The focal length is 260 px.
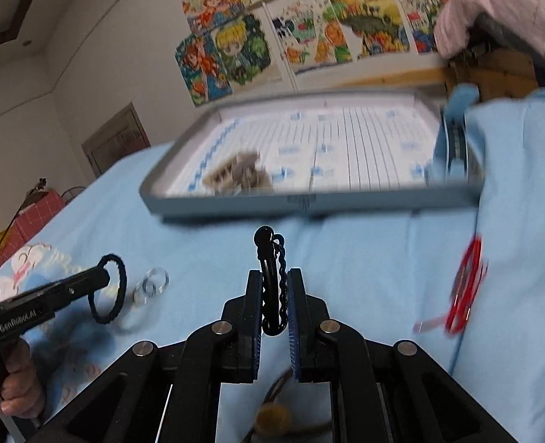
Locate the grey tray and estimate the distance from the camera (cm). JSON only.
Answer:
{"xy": [309, 202], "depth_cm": 20.8}

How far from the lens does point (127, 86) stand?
1270 mm

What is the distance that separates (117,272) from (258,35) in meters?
1.096

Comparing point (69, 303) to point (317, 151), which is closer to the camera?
point (69, 303)

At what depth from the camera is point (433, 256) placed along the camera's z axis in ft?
0.488

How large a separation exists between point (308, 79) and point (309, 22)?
0.860 feet

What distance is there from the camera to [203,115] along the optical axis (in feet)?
1.278

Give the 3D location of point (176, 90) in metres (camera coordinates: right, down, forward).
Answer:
(-0.523, -0.706, 1.194)

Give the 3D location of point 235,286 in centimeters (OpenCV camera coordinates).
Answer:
(-2.8, 5.1, 19.5)

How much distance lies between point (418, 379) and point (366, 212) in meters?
0.168

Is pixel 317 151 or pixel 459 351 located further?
pixel 317 151

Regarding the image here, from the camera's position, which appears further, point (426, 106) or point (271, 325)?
point (426, 106)

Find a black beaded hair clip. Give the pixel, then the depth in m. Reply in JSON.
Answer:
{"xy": [272, 281], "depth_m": 0.115}

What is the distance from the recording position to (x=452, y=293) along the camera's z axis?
0.384 ft

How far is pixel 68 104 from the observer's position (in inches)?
61.34

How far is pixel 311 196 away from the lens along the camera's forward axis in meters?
0.203

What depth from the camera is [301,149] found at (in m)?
0.291

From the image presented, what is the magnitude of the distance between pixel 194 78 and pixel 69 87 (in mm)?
1447

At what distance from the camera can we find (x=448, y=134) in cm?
17.0
